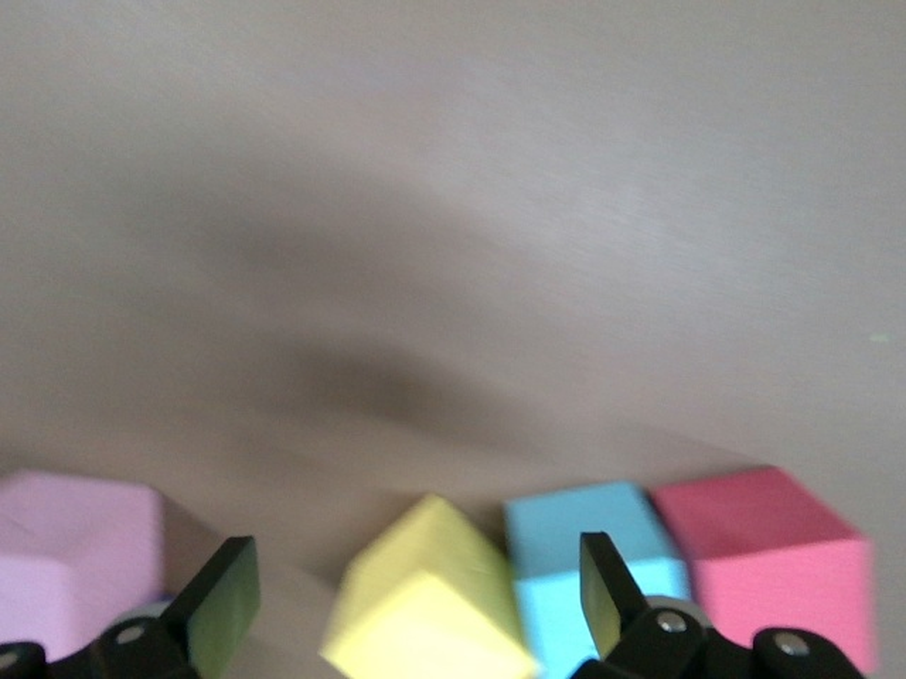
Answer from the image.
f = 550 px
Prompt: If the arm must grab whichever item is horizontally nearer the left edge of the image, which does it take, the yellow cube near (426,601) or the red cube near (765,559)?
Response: the yellow cube

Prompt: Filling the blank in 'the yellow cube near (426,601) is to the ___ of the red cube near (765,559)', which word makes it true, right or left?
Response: left

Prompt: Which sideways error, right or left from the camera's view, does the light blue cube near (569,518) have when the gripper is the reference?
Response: right

